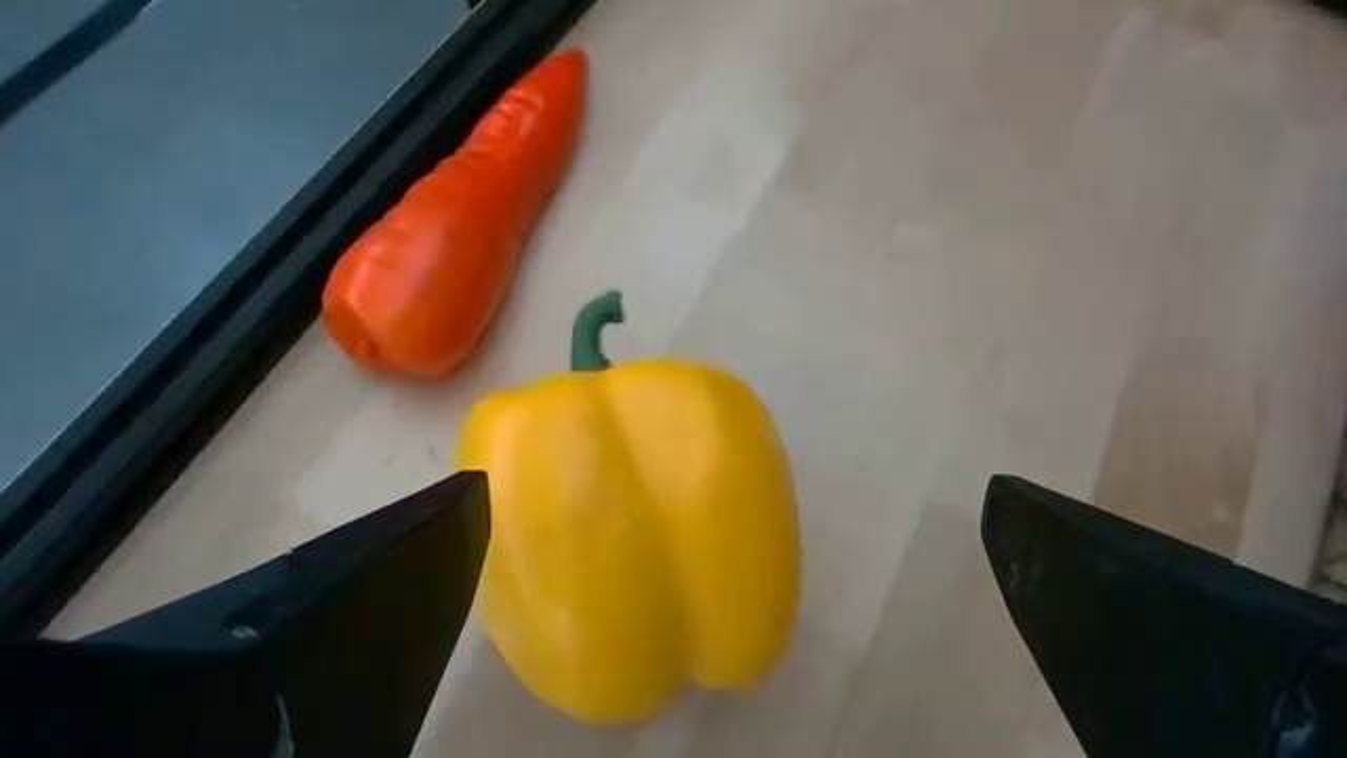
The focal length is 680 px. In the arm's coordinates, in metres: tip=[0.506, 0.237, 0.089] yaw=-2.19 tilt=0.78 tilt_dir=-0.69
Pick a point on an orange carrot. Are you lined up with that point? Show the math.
Orange carrot: at (455, 232)
Spot straight below the gripper: (722, 539)
Error right in the image ≈ -0.069 m
Error up in the image ≈ 0.090 m
Image right, in the arm's axes = (cos(yaw), sin(yaw)) = (cos(-2.19), sin(-2.19)) = (-0.580, -0.814)
Image up, in the arm's axes = (-sin(yaw), cos(yaw)) = (0.814, -0.580)
Move = error right * image right + error up * image up = -0.069 * (-0.580, -0.814) + 0.090 * (0.814, -0.580) = (0.113, 0.004) m
Goal = tip + move = (0.506, 0.237) + (0.113, 0.004) = (0.619, 0.241) m
Length of the move = sqrt(0.113^2 + 0.004^2) = 0.113 m
Lined up (within 0.02 m)? 0.113 >= 0.02, so no
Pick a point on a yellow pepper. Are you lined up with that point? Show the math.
Yellow pepper: at (632, 527)
Spot straight below the gripper: (722, 539)
Error right in the image ≈ -0.018 m
Error up in the image ≈ 0.002 m
Image right, in the arm's axes = (cos(yaw), sin(yaw)) = (cos(-2.19), sin(-2.19)) = (-0.580, -0.814)
Image up, in the arm's axes = (-sin(yaw), cos(yaw)) = (0.814, -0.580)
Move = error right * image right + error up * image up = -0.018 * (-0.580, -0.814) + 0.002 * (0.814, -0.580) = (0.012, 0.013) m
Goal = tip + move = (0.506, 0.237) + (0.012, 0.013) = (0.518, 0.250) m
Length of the move = sqrt(0.012^2 + 0.013^2) = 0.018 m
Lined up (within 0.02 m)? 0.018 < 0.02, so yes
